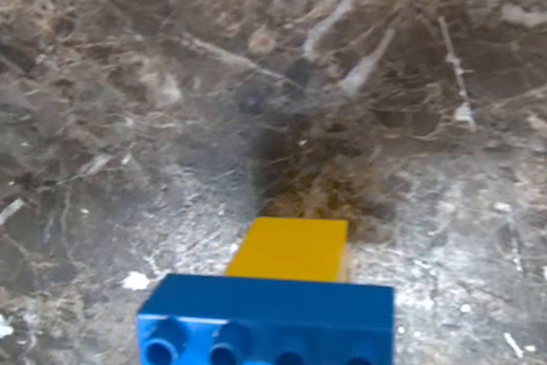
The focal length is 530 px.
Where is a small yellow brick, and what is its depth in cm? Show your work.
Pixel: (291, 249)
Endpoints: (240, 247), (347, 251)
Apparent span = √((347 - 240)² + (251 - 247)²) = 107 px
Physical span ≈ 3.2 cm
Depth = focal length × physical span / apparent span = 530 × 3.2 / 107 = 15.9 cm
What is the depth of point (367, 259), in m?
0.181
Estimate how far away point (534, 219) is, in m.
0.170
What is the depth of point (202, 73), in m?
0.171
